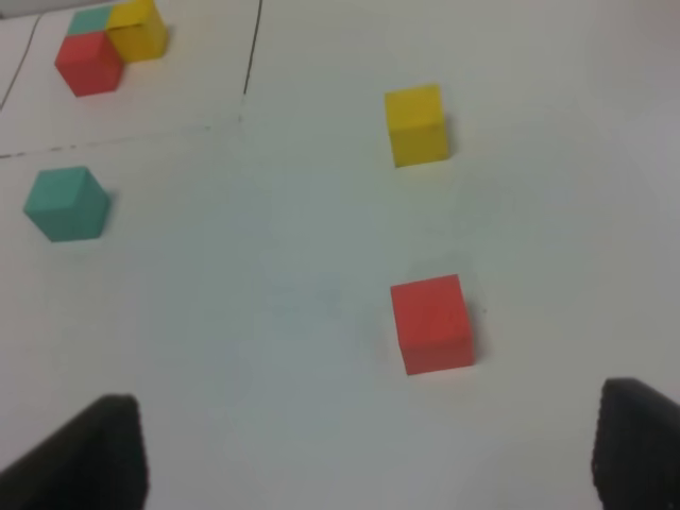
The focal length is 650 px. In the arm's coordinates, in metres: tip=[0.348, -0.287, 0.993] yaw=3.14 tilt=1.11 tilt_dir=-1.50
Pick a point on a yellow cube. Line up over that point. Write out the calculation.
Yellow cube: at (417, 121)
Where the gripper would land: below the image
Gap right in the image ≈ 0.035 m
Gap up in the image ≈ 0.313 m
Image right, in the arm's axes = (cos(yaw), sin(yaw)) = (cos(3.14), sin(3.14)) = (-1.000, 0.002)
Image up, in the arm's axes = (-sin(yaw), cos(yaw)) = (-0.002, -1.000)
Move = gap right · image right + gap up · image up = 0.035 · (-1.000, 0.002) + 0.313 · (-0.002, -1.000) = (-0.036, -0.313) m
New position = tip + move = (0.348, -0.287) + (-0.036, -0.313) = (0.312, -0.600) m
Length of the move = √((-0.036)² + (-0.313)²) = 0.315 m
Lined up already (within 0.02 m)? 0.315 ≥ 0.02, so no
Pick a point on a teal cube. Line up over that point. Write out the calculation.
Teal cube: at (67, 202)
Where the gripper would land: below the image
Gap right in the image ≈ -0.218 m
Gap up in the image ≈ 0.282 m
Image right, in the arm's axes = (cos(yaw), sin(yaw)) = (cos(3.14), sin(3.14)) = (-1.000, 0.002)
Image up, in the arm's axes = (-sin(yaw), cos(yaw)) = (-0.002, -1.000)
Move = gap right · image right + gap up · image up = -0.218 · (-1.000, 0.002) + 0.282 · (-0.002, -1.000) = (0.217, -0.282) m
New position = tip + move = (0.348, -0.287) + (0.217, -0.282) = (0.565, -0.569) m
Length of the move = √(0.217² + (-0.282)²) = 0.356 m
Lined up already (within 0.02 m)? 0.356 ≥ 0.02, so no
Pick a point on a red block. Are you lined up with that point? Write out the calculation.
Red block: at (430, 312)
Where the gripper would land: below the image
Gap right in the image ≈ 0.027 m
Gap up in the image ≈ 0.160 m
Image right, in the arm's axes = (cos(yaw), sin(yaw)) = (cos(3.14), sin(3.14)) = (-1.000, 0.002)
Image up, in the arm's axes = (-sin(yaw), cos(yaw)) = (-0.002, -1.000)
Move = gap right · image right + gap up · image up = 0.027 · (-1.000, 0.002) + 0.160 · (-0.002, -1.000) = (-0.027, -0.160) m
New position = tip + move = (0.348, -0.287) + (-0.027, -0.160) = (0.321, -0.447) m
Length of the move = √((-0.027)² + (-0.160)²) = 0.162 m
Lined up (within 0.02 m)? 0.162 ≥ 0.02, so no
